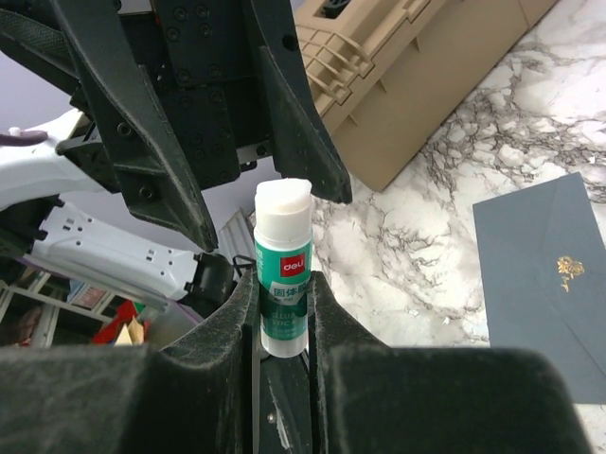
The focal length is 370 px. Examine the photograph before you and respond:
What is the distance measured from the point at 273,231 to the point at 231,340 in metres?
0.039

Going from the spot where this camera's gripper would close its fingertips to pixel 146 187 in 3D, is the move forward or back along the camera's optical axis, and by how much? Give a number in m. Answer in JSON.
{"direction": "forward", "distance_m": 0.023}

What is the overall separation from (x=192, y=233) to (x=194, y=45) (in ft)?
0.313

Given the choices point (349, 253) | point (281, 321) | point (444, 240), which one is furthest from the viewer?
point (349, 253)

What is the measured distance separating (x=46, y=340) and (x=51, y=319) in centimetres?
17.0

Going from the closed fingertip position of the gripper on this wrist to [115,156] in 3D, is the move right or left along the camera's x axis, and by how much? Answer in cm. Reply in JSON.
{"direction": "left", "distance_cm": 7.9}

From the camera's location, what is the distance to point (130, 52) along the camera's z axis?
0.471ft

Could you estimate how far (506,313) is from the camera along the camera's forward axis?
36.4 cm

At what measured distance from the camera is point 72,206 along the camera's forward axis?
18.49 inches

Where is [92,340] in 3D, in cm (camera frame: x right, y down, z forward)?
(-157.5, 81.5, 270.9)

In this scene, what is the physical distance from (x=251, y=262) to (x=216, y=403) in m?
0.685

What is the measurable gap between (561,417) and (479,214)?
0.448 metres

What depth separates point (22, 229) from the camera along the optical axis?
42.4 centimetres

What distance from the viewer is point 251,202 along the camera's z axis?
0.864 m

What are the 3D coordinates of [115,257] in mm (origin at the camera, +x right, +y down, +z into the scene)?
(-250, 37, 483)

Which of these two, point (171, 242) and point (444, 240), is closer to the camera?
point (444, 240)

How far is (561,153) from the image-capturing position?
0.402 metres

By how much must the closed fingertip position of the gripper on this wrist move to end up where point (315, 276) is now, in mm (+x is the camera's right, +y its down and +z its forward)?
(9, -3, -16)

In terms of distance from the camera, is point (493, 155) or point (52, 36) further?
point (493, 155)

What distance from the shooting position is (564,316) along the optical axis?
1.081 ft

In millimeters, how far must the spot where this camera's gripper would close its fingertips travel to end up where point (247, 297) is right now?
39

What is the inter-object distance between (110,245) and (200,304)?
0.486ft

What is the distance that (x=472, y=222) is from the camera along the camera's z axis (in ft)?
1.441

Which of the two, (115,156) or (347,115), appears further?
(347,115)

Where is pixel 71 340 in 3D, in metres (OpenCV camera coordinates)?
(-1.693, 0.798, 2.650)

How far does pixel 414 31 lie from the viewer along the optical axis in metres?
0.420

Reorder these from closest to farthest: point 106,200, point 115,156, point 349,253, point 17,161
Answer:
point 115,156
point 17,161
point 349,253
point 106,200
